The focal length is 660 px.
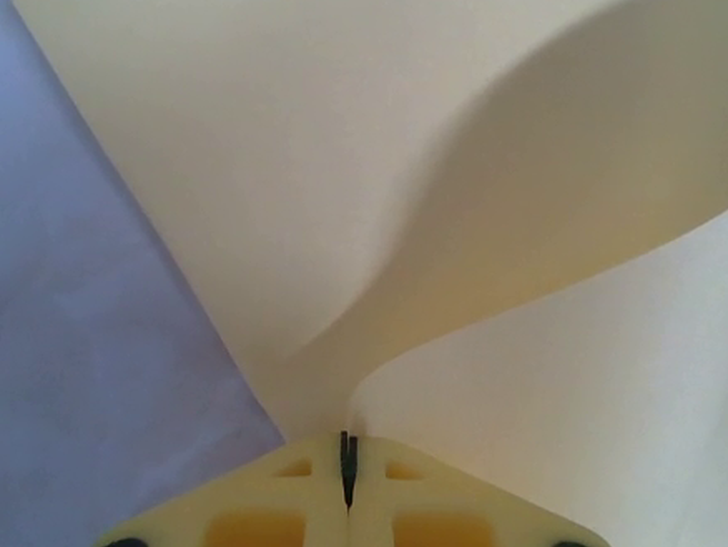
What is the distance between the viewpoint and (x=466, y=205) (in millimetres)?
100

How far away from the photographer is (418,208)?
99 millimetres

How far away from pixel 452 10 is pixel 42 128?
61 millimetres

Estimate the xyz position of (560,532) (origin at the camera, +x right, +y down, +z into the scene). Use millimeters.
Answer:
(20, 26, 67)

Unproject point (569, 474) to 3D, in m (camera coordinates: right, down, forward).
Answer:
(0.032, 0.031, 0.104)

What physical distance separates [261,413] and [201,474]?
0.042ft

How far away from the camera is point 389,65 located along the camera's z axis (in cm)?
9.5

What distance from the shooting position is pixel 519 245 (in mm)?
100

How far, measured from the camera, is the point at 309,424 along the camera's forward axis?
101 mm

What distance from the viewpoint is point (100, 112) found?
88 mm

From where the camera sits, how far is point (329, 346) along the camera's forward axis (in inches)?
3.93

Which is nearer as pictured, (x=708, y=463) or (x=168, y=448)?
(x=168, y=448)

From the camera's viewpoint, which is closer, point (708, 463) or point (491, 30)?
point (491, 30)

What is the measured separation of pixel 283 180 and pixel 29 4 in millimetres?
41

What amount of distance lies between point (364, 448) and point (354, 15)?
0.199 ft

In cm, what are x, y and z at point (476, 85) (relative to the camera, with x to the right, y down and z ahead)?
(1.7, -2.9, 9.8)

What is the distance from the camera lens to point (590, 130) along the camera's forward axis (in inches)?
3.99

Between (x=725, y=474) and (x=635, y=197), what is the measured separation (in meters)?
0.06

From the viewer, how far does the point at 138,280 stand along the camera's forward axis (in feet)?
0.30

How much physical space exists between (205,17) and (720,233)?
3.37 inches
